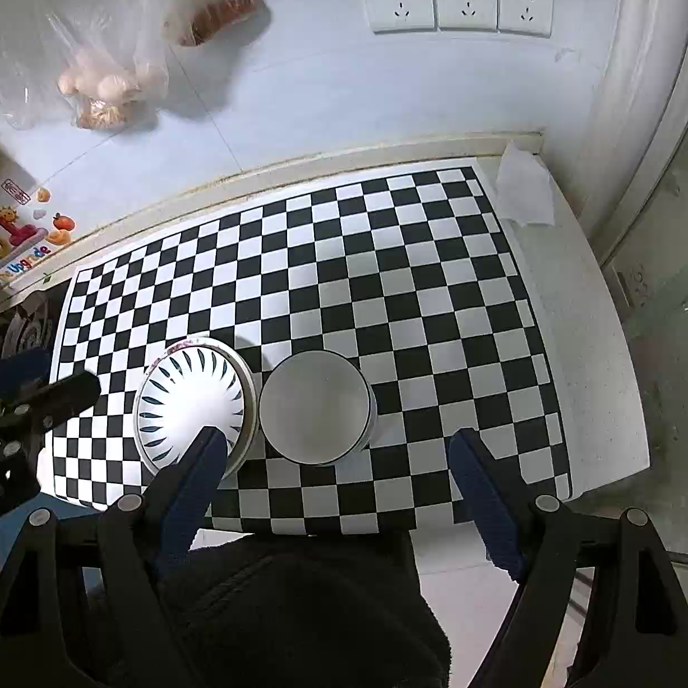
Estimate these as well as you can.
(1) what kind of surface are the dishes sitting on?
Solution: they're on a table covered with a checkered mat, up against a wall.
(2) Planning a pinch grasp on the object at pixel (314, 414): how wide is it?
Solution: ~107 millimetres.
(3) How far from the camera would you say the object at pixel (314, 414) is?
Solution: ~302 millimetres.
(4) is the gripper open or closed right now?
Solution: the gripper is open, with its two fingers spread wide apart.
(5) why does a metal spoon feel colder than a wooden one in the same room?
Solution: metal conducts heat away from your hand faster than wood does.
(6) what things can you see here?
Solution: a patterned plate, a plain round dish, wall sockets, hanging plastic bags, stickers, a white tissue or paper
